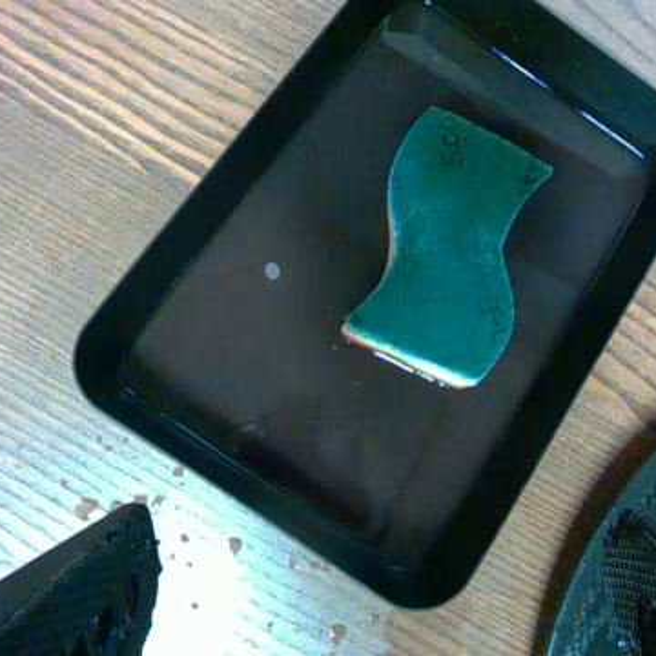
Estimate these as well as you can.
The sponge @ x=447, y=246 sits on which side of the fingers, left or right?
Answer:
right
